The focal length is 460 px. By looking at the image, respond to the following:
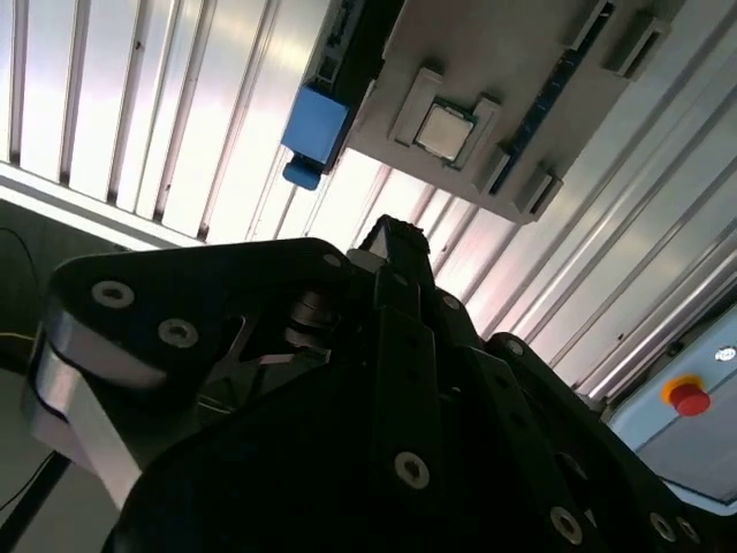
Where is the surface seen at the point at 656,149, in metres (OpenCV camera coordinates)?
(0.222, -0.096, 0.345)

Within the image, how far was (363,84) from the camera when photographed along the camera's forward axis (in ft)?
0.61

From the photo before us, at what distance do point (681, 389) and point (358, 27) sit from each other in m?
0.41

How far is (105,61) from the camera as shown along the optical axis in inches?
13.03

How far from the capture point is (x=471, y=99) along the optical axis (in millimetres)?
324

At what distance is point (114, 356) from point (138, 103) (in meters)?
0.34

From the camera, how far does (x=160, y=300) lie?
78mm

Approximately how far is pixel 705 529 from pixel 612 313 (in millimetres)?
379

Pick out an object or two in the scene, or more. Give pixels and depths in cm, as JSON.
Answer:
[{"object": "holder", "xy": [484, 52], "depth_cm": 30.9}, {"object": "red button", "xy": [689, 399], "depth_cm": 39.6}]

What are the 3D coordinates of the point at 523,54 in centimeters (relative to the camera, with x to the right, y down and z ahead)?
(10.7, -15.0, 30.9)

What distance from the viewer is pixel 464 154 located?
0.34 metres

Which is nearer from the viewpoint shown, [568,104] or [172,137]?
[568,104]

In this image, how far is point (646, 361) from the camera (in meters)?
0.45

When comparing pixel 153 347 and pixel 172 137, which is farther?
pixel 172 137

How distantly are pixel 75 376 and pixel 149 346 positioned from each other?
0.01 meters

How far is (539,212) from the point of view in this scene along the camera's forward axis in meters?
0.34

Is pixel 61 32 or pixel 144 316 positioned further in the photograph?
pixel 61 32

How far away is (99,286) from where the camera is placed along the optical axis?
2.93 inches
